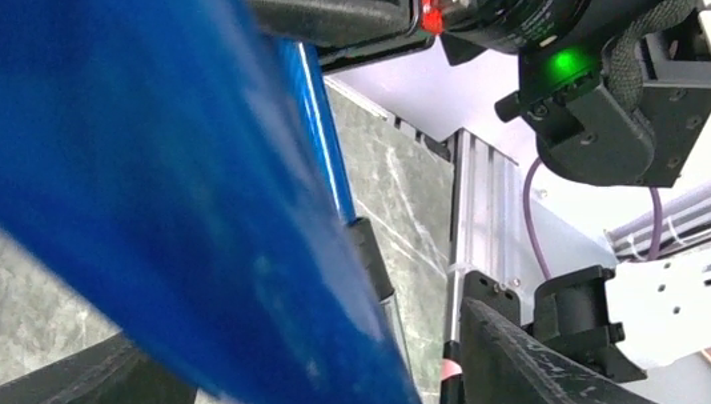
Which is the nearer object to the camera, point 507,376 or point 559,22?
point 507,376

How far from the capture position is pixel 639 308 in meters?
0.38

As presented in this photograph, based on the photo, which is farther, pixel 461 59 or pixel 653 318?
pixel 653 318

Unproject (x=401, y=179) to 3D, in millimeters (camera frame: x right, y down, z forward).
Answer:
(46, -22, 577)

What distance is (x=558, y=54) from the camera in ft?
0.75

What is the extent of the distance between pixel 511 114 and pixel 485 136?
0.47m

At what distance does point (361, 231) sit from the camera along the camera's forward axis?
5.87 inches

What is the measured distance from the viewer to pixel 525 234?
659mm

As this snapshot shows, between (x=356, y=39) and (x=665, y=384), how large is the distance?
72.1 cm

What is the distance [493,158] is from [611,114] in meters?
0.48

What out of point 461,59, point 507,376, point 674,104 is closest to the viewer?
point 507,376

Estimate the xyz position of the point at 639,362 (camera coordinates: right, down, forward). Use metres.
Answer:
(0.194, 0.109, 0.384)

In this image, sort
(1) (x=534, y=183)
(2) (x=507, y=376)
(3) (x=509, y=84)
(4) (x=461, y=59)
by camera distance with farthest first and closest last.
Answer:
(1) (x=534, y=183) > (3) (x=509, y=84) > (4) (x=461, y=59) > (2) (x=507, y=376)

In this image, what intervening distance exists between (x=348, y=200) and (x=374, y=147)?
431 mm

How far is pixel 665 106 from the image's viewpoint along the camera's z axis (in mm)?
222

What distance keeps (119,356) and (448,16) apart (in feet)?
0.34

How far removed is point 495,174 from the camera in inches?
26.71

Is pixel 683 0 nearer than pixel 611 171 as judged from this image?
Yes

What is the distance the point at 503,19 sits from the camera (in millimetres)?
205

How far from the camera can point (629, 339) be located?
380 mm

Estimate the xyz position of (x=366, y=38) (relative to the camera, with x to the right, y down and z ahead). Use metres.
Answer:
(0.003, -0.037, 0.132)

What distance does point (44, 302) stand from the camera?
1.090 feet

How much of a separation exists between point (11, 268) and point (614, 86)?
0.33 metres
